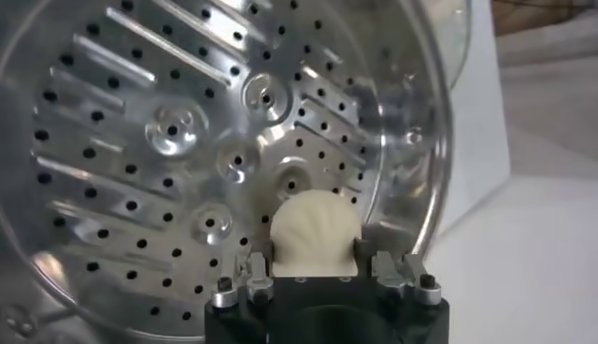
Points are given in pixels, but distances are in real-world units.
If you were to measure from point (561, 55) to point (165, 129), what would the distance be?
140.8cm

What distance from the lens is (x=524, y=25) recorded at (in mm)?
1146

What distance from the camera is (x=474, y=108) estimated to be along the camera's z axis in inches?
22.93

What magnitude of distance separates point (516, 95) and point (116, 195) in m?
1.260

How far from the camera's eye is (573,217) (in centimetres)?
53.9

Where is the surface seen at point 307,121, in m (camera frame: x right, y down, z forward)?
(0.005, -0.048, 0.261)

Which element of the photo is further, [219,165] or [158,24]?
[219,165]

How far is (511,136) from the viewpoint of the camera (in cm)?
83.6

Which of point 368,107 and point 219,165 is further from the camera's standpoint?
point 368,107

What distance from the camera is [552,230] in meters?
0.528

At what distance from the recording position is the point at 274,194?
0.259 m

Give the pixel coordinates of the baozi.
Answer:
(314,236)

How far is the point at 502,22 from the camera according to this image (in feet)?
3.954

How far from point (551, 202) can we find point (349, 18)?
58.6 centimetres

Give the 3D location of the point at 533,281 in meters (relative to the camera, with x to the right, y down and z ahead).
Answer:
(0.352, 0.158, 0.462)

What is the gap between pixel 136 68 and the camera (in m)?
0.197

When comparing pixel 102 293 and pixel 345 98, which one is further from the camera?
pixel 345 98

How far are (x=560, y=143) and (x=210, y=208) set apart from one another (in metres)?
0.861
